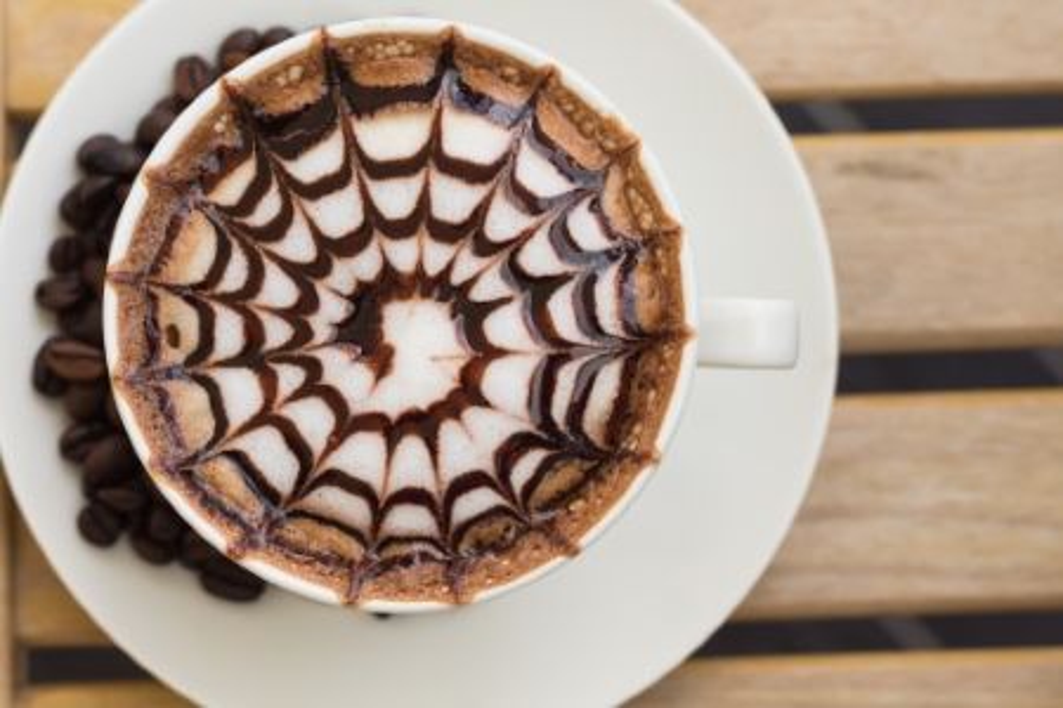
Prompt: Is the white ceramic cup's width under 1.9 inches? Answer in JSON.
Response: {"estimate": false}

Prompt: The coffee bean at <109, 156> — real length, in inches? Answer in JSON.
Response: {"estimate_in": 0.4}

